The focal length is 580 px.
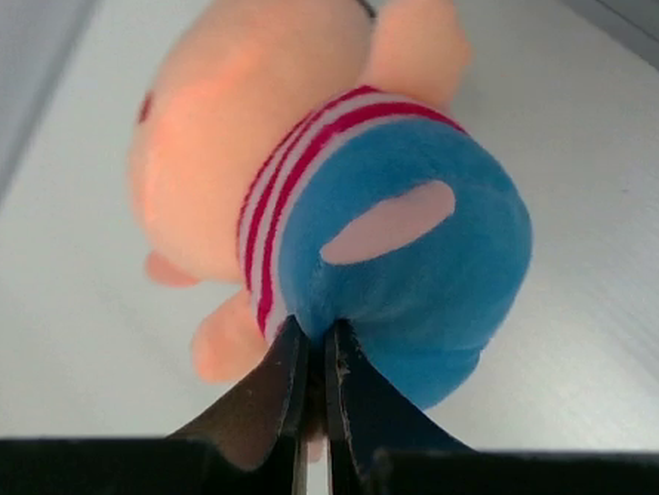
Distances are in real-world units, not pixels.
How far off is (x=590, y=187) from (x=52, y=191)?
37.3 centimetres

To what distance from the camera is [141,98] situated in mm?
394

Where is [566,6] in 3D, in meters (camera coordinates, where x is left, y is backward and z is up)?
(-0.110, -0.267, 0.112)

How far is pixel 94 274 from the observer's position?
1.384 feet

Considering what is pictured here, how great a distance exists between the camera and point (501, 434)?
28.9 cm

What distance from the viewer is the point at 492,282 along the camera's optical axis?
14.8 centimetres

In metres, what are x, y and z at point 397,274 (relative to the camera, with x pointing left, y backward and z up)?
(-0.016, -0.134, -0.006)

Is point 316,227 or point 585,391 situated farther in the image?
point 585,391

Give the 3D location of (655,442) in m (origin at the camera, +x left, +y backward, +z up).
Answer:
(-0.147, -0.257, -0.088)

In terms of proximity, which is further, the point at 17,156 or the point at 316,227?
the point at 17,156

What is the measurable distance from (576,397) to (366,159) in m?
0.200

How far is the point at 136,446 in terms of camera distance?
34mm

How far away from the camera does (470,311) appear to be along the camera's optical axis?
0.148 metres

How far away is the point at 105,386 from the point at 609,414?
0.332 meters

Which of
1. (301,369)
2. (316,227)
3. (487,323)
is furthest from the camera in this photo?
(487,323)

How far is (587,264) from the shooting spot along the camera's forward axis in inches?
10.53

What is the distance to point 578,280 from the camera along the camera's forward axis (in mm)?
270

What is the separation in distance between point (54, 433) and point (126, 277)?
15.1cm

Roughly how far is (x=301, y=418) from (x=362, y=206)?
0.172 feet

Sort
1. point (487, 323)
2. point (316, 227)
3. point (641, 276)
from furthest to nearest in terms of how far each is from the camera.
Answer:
point (641, 276), point (487, 323), point (316, 227)

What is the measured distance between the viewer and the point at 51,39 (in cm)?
39.8

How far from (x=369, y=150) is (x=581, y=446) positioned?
0.696ft

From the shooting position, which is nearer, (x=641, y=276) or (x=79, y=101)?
(x=641, y=276)
